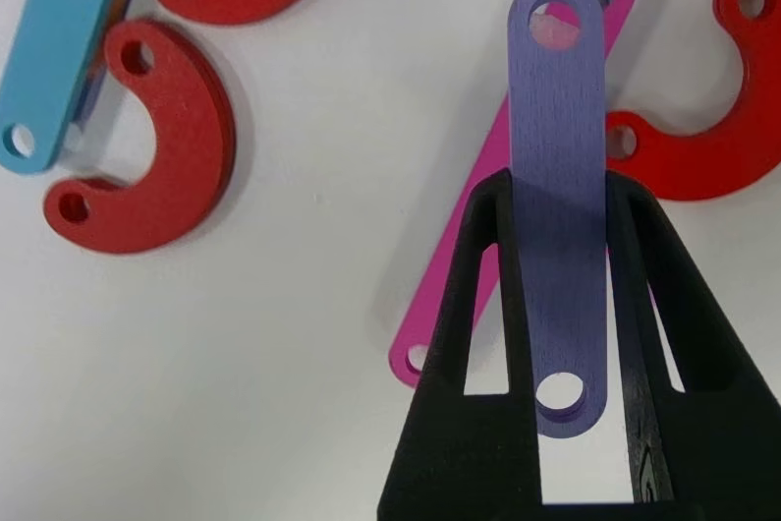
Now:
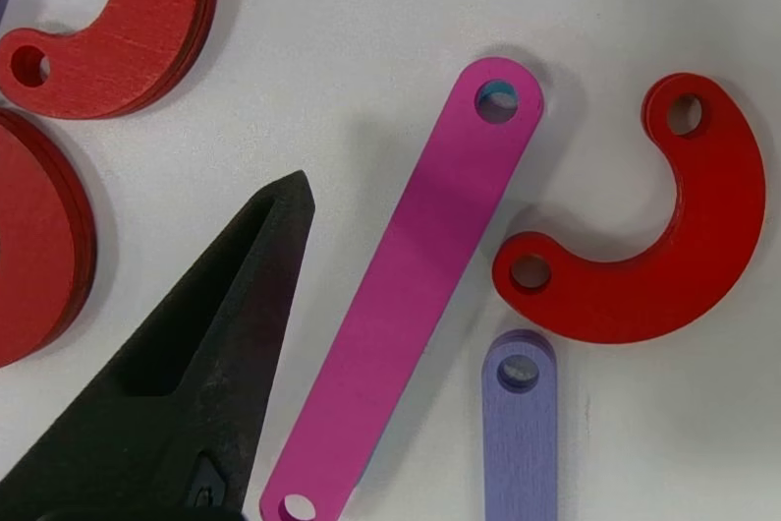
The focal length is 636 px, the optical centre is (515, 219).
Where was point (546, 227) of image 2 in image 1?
[633, 106]
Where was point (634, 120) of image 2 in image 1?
[706, 7]
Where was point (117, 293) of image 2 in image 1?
[252, 185]
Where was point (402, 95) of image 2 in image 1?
out of view
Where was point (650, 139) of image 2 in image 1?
[720, 24]
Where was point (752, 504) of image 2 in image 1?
out of view
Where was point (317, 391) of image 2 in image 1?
[440, 253]
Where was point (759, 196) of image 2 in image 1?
out of view
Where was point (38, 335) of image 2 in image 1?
[191, 218]
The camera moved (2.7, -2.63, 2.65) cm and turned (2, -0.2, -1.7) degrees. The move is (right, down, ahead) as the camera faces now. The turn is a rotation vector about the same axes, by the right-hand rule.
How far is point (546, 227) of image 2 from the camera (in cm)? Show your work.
In image 1: (633, 106)
Lens distortion: small
Corrected for the turn = (633, 106) rotated by (-2, 0.2, 1.7) degrees = (638, 132)
Disparity in y = 132 - 227 = -95 px
Pixels from centre = 132 - 219 = -87 px
Depth = (focal length × move down - pixels from centre × move ahead) / disparity = (636 × (-2.63) - (-87) × 2.65) / (-95) = (-1672.68 - (-230.55)) / (-95) = -1442.13 / (-95) = 15.2 cm
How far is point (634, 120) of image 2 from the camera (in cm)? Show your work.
In image 1: (706, 7)
Lens distortion: small
Corrected for the turn = (706, 7) rotated by (-2, 0.2, 1.7) degrees = (712, 37)
Disparity in y = 37 - 120 = -83 px
Pixels from centre = 37 - 219 = -182 px
Depth = (focal length × move down - pixels from centre × move ahead) / disparity = (636 × (-2.63) - (-182) × 2.65) / (-83) = (-1672.68 - (-482.3)) / (-83) = -1190.38 / (-83) = 14.3 cm
